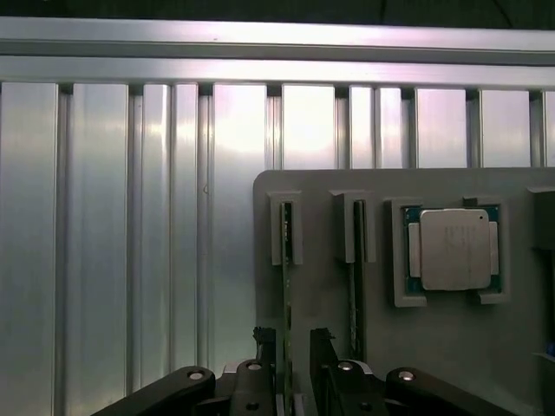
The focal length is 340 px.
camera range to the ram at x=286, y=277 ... 16.9 cm
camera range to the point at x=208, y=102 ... 20.0 cm
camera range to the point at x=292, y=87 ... 19.9 cm
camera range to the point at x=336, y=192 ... 19.1 cm
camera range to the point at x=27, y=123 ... 19.1 cm
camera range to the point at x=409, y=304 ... 18.0 cm
